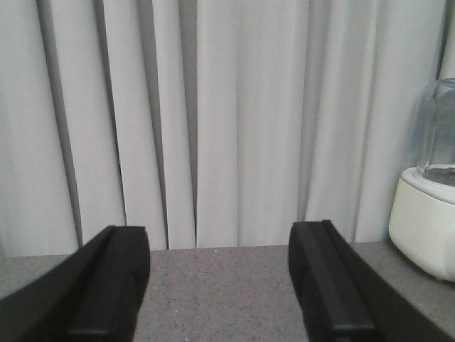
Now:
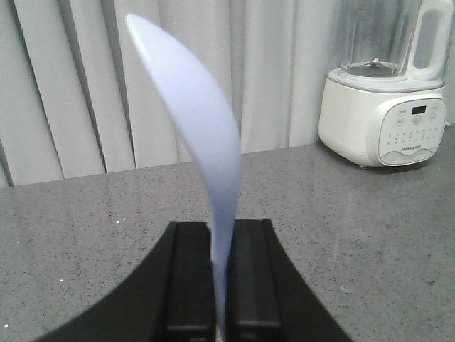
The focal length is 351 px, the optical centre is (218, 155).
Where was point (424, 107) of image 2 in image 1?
out of view
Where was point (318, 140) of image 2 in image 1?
[387, 238]
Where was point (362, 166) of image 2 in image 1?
[437, 279]
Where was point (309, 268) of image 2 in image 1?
out of view
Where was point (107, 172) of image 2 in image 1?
[169, 249]
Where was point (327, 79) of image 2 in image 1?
[401, 179]
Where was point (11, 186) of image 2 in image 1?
hidden
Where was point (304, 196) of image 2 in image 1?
hidden
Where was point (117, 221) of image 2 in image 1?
[175, 310]
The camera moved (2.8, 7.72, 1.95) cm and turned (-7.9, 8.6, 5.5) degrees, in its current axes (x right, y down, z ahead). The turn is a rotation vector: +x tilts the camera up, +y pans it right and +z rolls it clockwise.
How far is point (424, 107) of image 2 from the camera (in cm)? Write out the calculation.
Match in image 1: out of view, so can't triangulate
Estimated depth ≈ 65.7 cm
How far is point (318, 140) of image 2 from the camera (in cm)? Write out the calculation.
Match in image 1: (387, 238)
Lens distortion: small
Corrected for the turn = (387, 238) rotated by (7.9, -8.6, -5.5) degrees = (328, 172)
Shift in y = 172 - 140 = 32 px
Pixels from centre = 172 - 155 = 17 px
Depth = (focal length * move down - pixels from centre * move ahead) / shift = (351 * 7.72 - 17 * 1.95) / 32 = (2709.72 - 33.15) / 32 = 2676.57 / 32 = 83.6 cm
